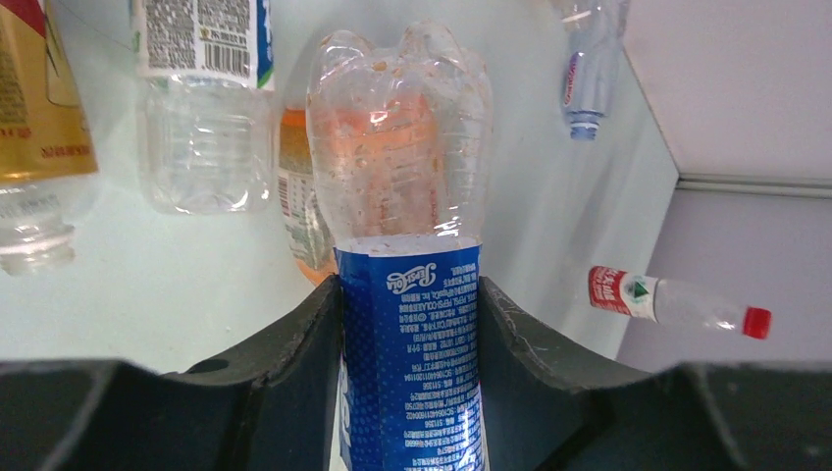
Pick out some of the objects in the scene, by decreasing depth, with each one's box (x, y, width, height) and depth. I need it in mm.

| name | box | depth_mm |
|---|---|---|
| clear plastic bottle | [551, 0, 78, 140] | 485 |
| clear plastic bottle | [589, 267, 183, 73] | 483 |
| clear plastic bottle | [278, 106, 59, 180] | 282 |
| clear plastic bottle | [132, 0, 145, 214] | 215 |
| clear plastic bottle | [0, 0, 98, 275] | 178 |
| clear plastic bottle | [307, 23, 185, 448] | 125 |

